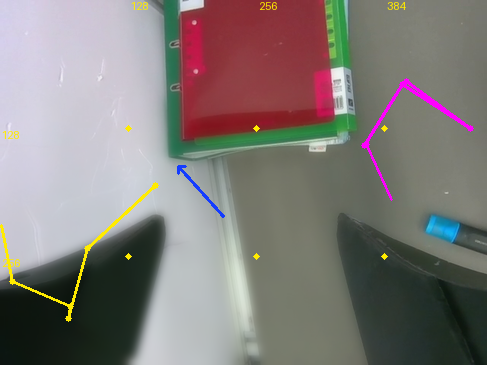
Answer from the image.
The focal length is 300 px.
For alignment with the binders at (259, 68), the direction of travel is right.
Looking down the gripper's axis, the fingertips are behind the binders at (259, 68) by 361 millimetres.
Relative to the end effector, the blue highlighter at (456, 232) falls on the right.
